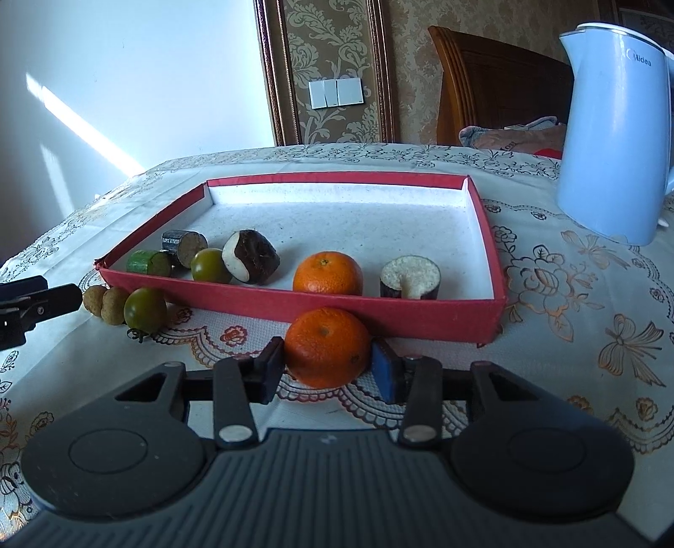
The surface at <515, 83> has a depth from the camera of 102.7cm.
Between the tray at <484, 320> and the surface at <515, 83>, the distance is 142.4cm.
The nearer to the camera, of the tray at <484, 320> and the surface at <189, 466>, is the surface at <189, 466>.
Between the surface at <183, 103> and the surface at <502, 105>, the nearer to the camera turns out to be the surface at <183, 103>.
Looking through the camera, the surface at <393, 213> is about 30.1cm away.
